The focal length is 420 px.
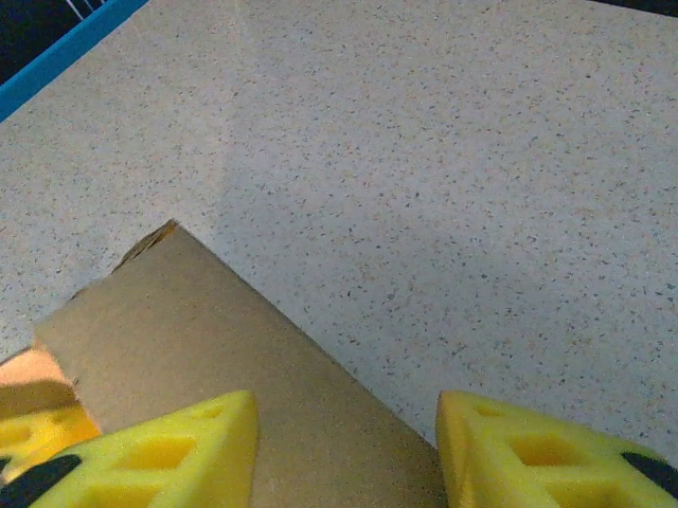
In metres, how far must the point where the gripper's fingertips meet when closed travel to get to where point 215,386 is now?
0.036

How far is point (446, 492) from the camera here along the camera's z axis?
0.087 m

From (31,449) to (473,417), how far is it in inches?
5.53

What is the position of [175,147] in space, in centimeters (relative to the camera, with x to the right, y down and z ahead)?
(-15.1, -10.1, 37.8)

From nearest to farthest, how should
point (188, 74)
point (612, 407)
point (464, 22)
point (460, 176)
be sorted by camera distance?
point (612, 407), point (460, 176), point (464, 22), point (188, 74)

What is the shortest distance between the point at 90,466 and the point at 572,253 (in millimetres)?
286

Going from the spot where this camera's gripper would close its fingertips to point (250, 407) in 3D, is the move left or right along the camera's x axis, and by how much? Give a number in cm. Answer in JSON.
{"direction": "left", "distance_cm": 2.0}

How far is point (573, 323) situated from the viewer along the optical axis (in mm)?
251

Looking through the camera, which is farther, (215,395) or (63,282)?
(63,282)

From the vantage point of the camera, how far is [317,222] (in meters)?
0.315

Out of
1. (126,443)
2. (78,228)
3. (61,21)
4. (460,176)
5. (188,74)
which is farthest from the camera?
(61,21)

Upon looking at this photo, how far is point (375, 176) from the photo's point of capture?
0.326 meters

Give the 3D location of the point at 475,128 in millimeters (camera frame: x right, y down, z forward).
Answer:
(109, -105, 333)

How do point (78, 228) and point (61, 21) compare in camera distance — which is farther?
point (61, 21)

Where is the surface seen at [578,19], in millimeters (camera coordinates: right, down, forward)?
(216, -216, 371)

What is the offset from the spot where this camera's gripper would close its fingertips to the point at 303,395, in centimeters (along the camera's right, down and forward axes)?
(-1.1, 0.0, 1.1)

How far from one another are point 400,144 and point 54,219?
30.6 cm

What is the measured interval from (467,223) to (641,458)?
9.60 inches

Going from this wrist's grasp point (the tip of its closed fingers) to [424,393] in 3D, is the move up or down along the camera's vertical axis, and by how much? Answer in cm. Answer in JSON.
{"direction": "down", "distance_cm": 4.6}

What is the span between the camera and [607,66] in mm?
341

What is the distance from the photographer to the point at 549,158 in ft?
1.014

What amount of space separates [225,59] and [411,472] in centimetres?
44.0

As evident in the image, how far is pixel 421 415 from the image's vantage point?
0.241 meters

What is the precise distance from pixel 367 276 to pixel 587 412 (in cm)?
15.2

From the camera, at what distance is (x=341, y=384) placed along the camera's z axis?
0.344ft

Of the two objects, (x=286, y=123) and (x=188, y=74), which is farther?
(x=188, y=74)

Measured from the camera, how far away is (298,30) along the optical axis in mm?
430
